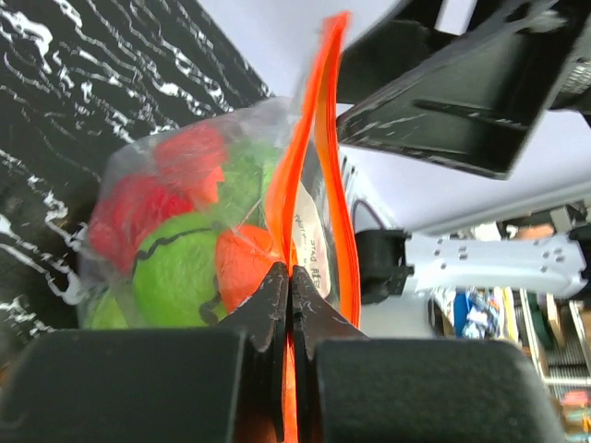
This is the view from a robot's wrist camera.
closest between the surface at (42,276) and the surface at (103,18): the surface at (42,276)
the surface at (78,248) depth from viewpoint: 30.4 cm
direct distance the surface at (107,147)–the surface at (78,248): 10.8 cm
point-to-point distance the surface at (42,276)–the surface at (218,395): 31.5 cm
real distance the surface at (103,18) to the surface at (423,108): 39.8 cm
